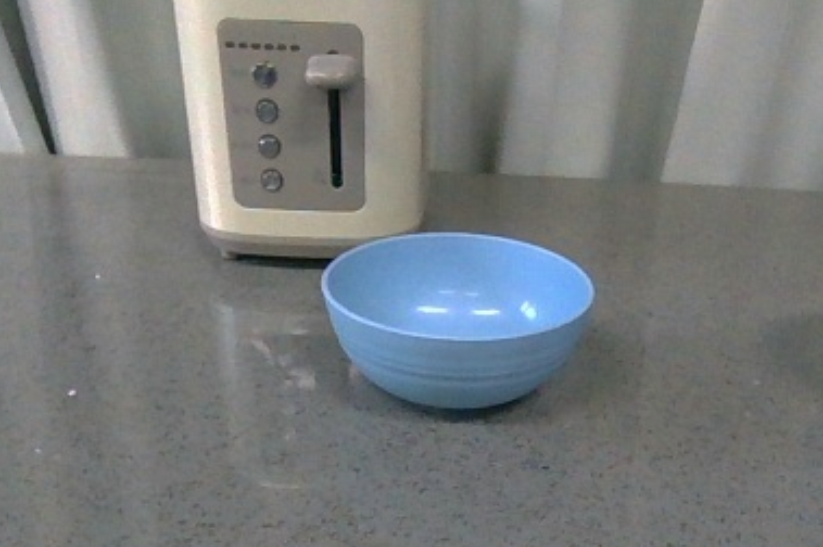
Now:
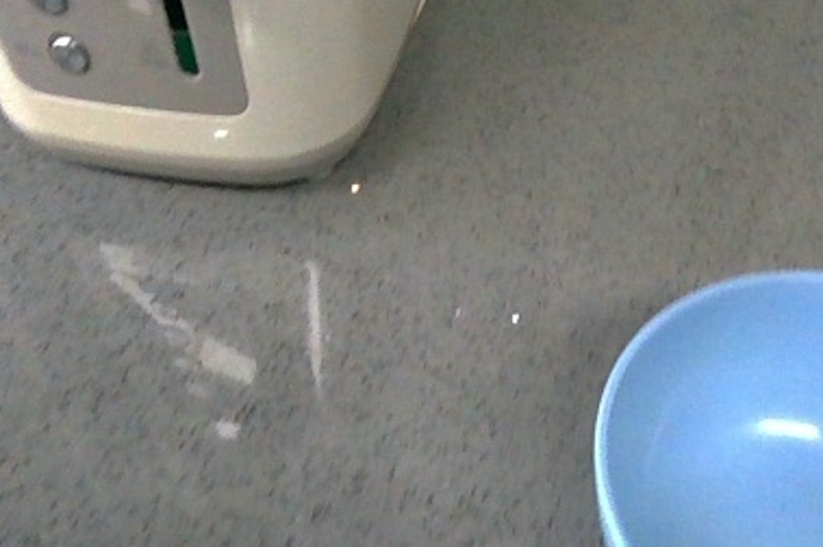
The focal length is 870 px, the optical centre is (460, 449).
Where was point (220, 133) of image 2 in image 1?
[347, 222]
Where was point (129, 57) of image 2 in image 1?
[306, 179]
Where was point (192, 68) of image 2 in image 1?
[339, 183]
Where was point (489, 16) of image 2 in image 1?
[462, 208]
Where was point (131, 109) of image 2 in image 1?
[297, 212]
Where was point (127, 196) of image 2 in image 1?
[278, 276]
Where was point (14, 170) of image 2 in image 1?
[204, 270]
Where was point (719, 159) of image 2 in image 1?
[614, 249]
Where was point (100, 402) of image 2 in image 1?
[299, 341]
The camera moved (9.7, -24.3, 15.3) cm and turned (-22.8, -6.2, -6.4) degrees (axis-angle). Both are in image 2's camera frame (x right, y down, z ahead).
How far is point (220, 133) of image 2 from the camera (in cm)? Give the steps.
Match in image 1: (347, 222)
Lens distortion: small
Corrected for the turn = (347, 222) rotated by (22.8, 6.2, 6.4) degrees = (482, -222)
Shift in y = -222 − 133 = -355 px
Pixels from centre = -222 − 449 = -671 px
Depth = (focal length × move down − pixels from centre × move ahead) / shift = (870 × (-24.3) − (-671) × 15.3) / (-355) = (-21141 − (-10266.3)) / (-355) = -10874.7 / (-355) = 30.6 cm
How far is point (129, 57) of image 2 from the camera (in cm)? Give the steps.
Match in image 1: (306, 179)
Lens distortion: small
Corrected for the turn = (306, 179) rotated by (22.8, 6.2, 6.4) degrees = (437, -290)
Shift in y = -290 − 57 = -347 px
Pixels from centre = -290 − 449 = -739 px
Depth = (focal length × move down − pixels from centre × move ahead) / shift = (870 × (-24.3) − (-739) × 15.3) / (-347) = (-21141 − (-11306.7)) / (-347) = -9834.3 / (-347) = 28.3 cm
